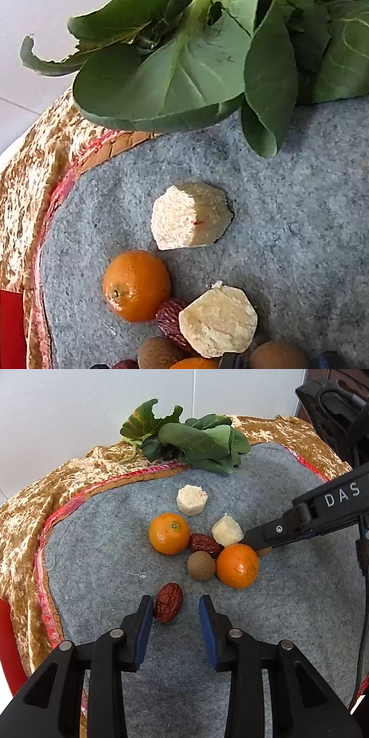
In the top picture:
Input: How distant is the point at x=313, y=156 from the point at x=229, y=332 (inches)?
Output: 2.8 inches
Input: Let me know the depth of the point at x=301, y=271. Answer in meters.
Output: 0.113 meters
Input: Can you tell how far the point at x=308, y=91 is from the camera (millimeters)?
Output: 117 millimeters
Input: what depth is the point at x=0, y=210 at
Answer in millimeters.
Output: 402 millimeters
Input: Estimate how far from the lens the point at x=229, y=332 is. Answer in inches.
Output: 4.7 inches
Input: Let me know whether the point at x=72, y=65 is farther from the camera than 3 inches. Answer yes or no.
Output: Yes
